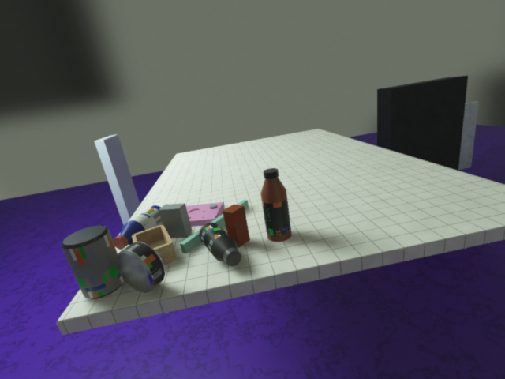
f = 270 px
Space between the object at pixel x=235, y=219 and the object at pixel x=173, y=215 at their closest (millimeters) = 121
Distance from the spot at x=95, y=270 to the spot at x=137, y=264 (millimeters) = 83
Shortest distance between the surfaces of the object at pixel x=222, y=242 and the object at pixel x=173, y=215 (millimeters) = 70
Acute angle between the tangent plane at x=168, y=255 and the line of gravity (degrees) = 0
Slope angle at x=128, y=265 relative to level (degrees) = 90
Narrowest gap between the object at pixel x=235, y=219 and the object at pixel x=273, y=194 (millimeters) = 37
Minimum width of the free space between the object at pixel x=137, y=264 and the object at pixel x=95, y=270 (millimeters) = 9
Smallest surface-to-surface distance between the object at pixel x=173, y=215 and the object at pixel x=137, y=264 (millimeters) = 142
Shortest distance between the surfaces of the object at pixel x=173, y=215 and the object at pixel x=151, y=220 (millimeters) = 37
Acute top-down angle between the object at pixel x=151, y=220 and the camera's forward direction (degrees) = 21
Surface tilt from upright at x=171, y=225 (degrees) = 0
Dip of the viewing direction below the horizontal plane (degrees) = 19
